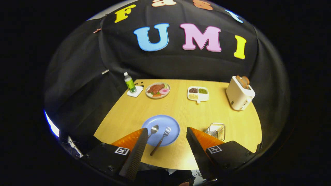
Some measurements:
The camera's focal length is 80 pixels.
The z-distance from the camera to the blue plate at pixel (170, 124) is 43.6 cm.
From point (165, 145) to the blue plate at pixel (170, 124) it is 13.9 cm.
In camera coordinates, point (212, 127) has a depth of 33.2 cm.
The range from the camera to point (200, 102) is 54.1 cm.
